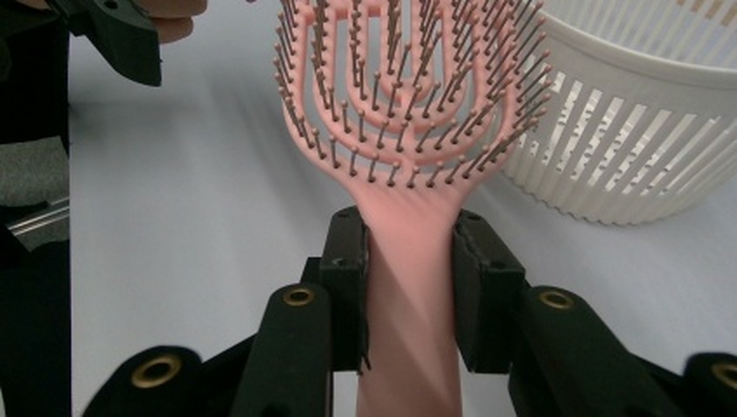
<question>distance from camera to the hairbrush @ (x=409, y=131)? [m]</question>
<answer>0.089</answer>
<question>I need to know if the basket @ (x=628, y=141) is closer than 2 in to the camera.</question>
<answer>No</answer>
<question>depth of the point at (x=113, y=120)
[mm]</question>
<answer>294</answer>
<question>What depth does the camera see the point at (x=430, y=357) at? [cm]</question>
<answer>8.1</answer>
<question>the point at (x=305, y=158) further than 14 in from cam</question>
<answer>No</answer>
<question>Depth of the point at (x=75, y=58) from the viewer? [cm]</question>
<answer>35.3</answer>
